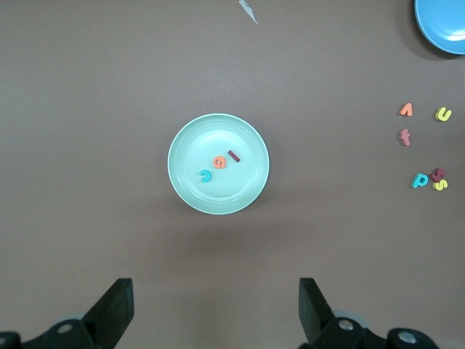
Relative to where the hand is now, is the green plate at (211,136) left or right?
left
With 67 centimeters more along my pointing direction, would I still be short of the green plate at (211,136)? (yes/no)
no
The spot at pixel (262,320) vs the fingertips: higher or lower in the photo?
lower
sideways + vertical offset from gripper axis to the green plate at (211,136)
3.7 centimeters left and 10.9 centimeters up
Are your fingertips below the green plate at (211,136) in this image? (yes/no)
yes
